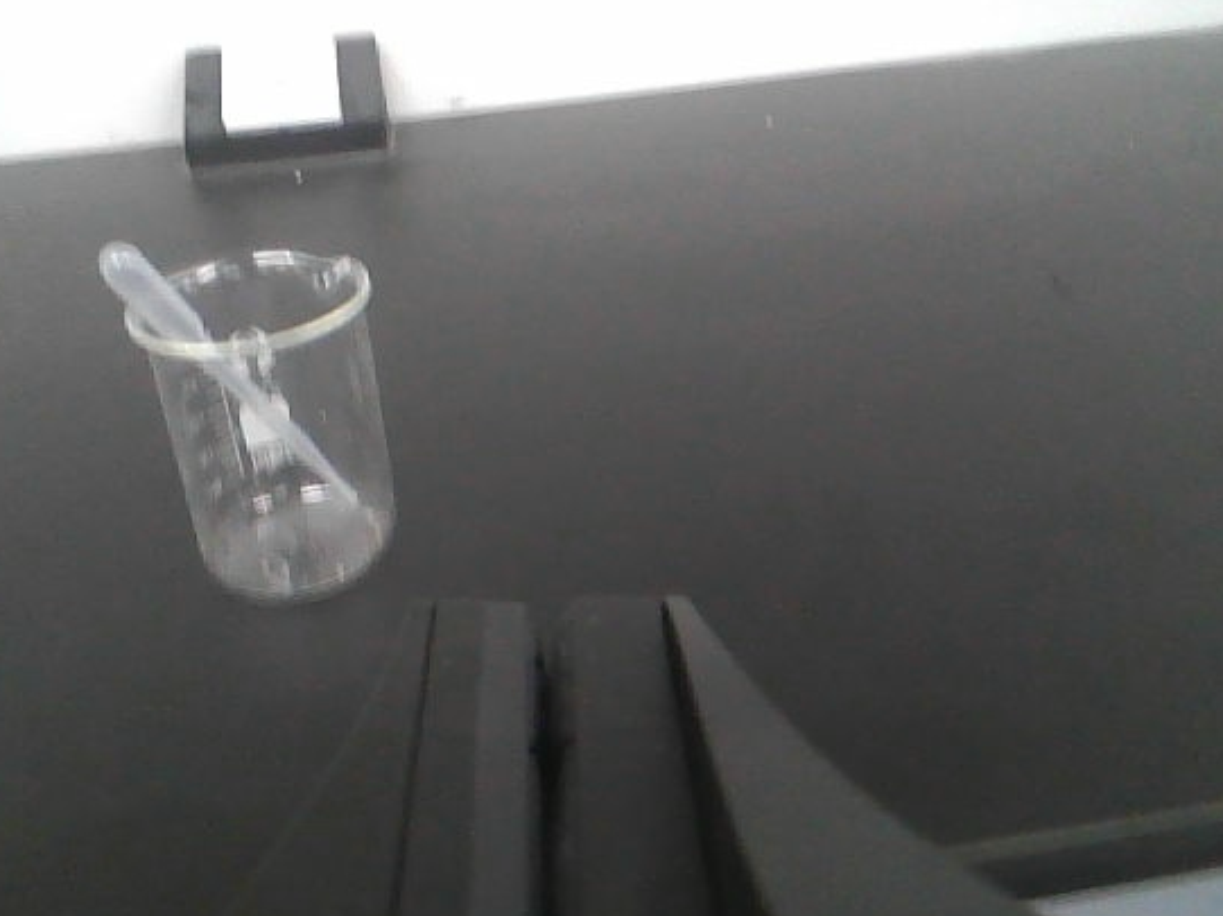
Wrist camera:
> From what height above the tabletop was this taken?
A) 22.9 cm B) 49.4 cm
A
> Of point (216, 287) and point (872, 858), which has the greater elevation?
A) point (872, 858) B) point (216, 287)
A
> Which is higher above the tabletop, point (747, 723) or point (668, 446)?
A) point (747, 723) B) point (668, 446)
A
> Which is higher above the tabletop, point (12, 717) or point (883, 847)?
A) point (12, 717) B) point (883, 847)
B
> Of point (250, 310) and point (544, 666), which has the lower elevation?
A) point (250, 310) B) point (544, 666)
A
